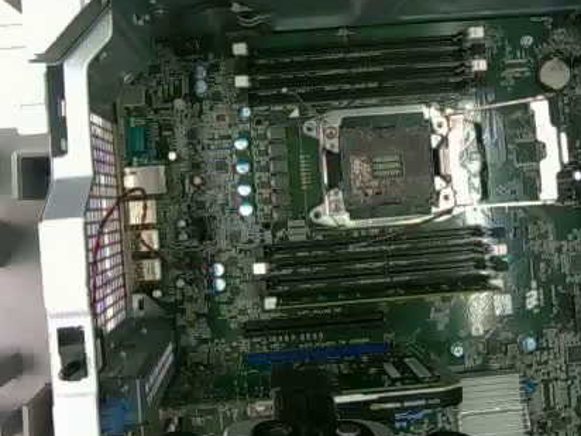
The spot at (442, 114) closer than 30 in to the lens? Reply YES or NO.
YES.

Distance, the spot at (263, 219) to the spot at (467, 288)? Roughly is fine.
5 in.

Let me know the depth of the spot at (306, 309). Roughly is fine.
14 in.

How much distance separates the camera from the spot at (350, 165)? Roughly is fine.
14 in.

